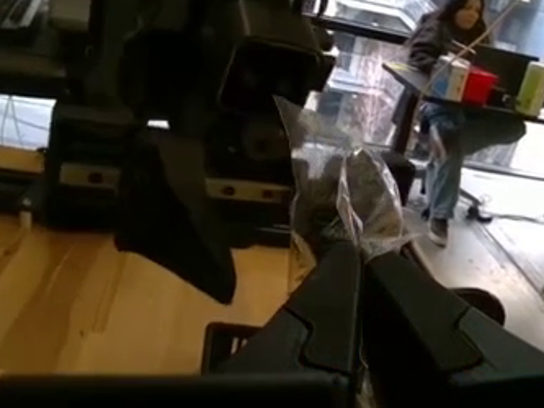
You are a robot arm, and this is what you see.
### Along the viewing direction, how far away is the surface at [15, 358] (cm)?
40.2 cm.

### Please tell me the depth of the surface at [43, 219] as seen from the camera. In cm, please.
57.5 cm.

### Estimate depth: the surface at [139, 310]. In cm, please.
47.5 cm.

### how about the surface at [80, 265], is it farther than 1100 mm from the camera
No.

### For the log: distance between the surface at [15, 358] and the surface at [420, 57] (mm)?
2599 mm.

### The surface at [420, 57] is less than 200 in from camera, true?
Yes.

